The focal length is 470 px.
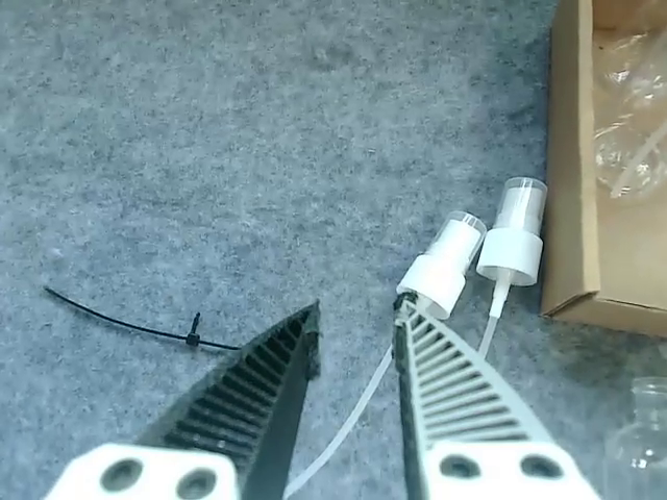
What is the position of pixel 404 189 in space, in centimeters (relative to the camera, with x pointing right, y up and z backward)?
(3.3, 2.7, -21.4)

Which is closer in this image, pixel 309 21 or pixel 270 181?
pixel 270 181

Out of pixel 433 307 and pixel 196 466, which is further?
pixel 433 307

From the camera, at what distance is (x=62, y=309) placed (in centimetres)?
20.9

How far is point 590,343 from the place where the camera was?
0.18 m

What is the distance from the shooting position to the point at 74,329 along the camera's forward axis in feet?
0.68

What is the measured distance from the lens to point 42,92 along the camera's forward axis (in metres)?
0.25

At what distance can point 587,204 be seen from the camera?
0.526 feet

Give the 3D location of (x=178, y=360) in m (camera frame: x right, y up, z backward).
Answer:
(-0.065, -0.047, -0.197)

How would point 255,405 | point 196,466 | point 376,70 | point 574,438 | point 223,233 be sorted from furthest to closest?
point 376,70 > point 223,233 > point 574,438 > point 255,405 > point 196,466

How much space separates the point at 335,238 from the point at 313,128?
58 mm

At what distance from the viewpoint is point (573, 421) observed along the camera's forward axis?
177 millimetres

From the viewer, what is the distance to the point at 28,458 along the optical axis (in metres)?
0.19

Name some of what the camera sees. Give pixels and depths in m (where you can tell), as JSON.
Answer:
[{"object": "grey carpet", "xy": [208, 125], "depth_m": 0.234}, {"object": "cardboard box", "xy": [570, 155], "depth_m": 0.179}, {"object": "black cable tie", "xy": [136, 328]}]

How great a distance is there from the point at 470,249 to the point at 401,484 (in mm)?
93

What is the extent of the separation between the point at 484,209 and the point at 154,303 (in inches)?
5.91

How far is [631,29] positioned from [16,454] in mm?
331

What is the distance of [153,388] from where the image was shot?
19.5 cm
